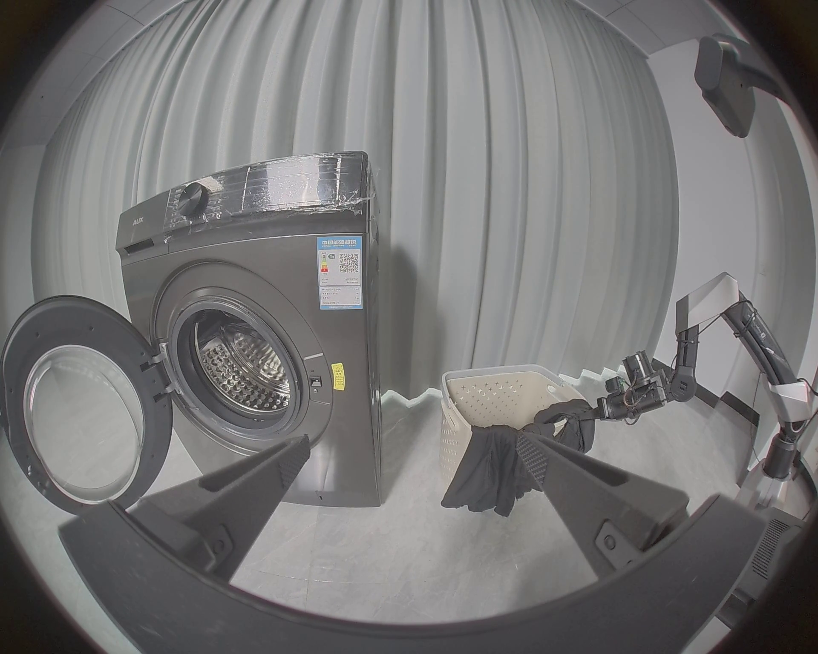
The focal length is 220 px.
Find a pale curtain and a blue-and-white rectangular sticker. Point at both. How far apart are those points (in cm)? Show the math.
Pale curtain: pixel (511, 170), depth ≈ 75.9 cm
Blue-and-white rectangular sticker: pixel (341, 271), depth ≈ 31.7 cm
Offset across the image ≈ 78.6 cm
Depth offset = 75.9 − 31.7 = 44.2 cm
Distance = √(offset across the image² + depth offset²) = √(78.6² + 44.2²) = 90.2 cm
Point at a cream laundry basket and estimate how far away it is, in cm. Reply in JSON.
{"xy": [490, 397], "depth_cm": 70.5}
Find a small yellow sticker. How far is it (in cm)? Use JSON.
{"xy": [338, 376], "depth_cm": 37.2}
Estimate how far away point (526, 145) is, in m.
0.706
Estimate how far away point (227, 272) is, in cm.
30.3
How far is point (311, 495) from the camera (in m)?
0.492
